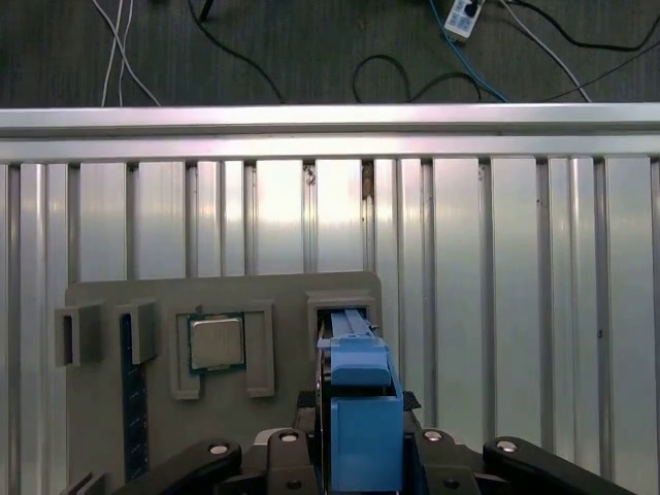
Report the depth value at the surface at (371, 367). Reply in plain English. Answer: Close to 12.4 centimeters.
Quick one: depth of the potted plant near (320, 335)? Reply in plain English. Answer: The camera can't see the potted plant from here.
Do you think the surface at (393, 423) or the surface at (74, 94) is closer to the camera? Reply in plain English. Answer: Should be the surface at (393, 423).
